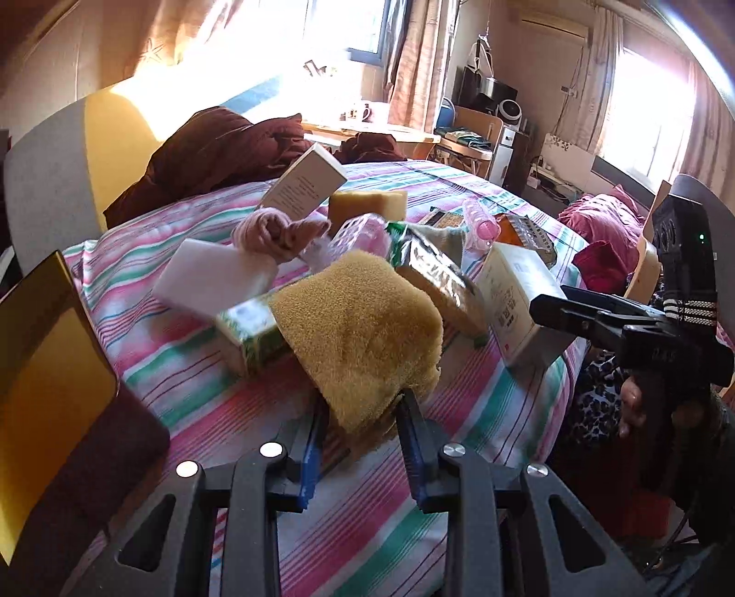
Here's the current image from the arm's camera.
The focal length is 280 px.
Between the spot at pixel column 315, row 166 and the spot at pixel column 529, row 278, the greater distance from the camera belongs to the spot at pixel column 315, row 166.
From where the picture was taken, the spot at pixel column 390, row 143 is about 61.1 cm away.
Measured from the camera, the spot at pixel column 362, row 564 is 9.8 cm away.
